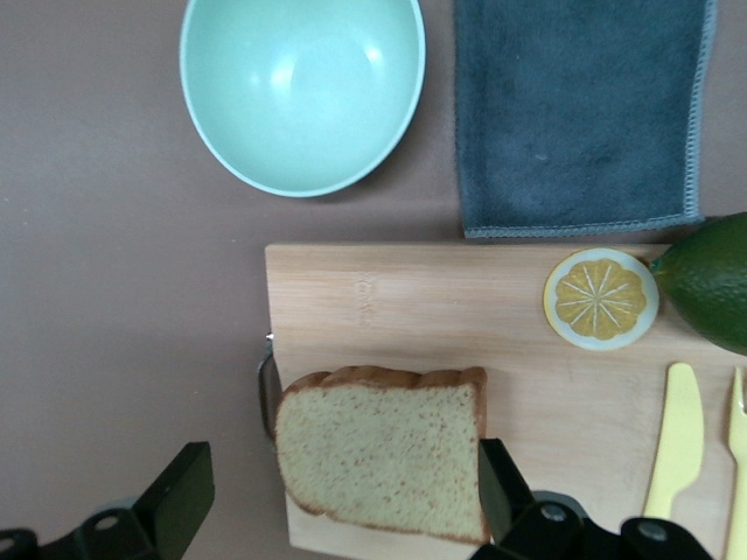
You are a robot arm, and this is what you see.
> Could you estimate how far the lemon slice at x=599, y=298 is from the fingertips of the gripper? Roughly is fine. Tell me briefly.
I estimate 166 millimeters.
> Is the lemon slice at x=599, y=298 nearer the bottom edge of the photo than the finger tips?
No.
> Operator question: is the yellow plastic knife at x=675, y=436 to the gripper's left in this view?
No.
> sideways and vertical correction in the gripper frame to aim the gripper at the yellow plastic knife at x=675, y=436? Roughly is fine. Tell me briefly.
You'd move 181 millimeters right and 39 millimeters down.
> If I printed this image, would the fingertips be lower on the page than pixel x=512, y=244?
Yes.
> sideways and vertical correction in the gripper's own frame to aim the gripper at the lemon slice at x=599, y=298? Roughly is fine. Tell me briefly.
Move 135 millimeters right and 41 millimeters up.
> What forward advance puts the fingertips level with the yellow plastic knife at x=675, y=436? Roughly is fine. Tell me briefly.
I'd say 85 millimeters.
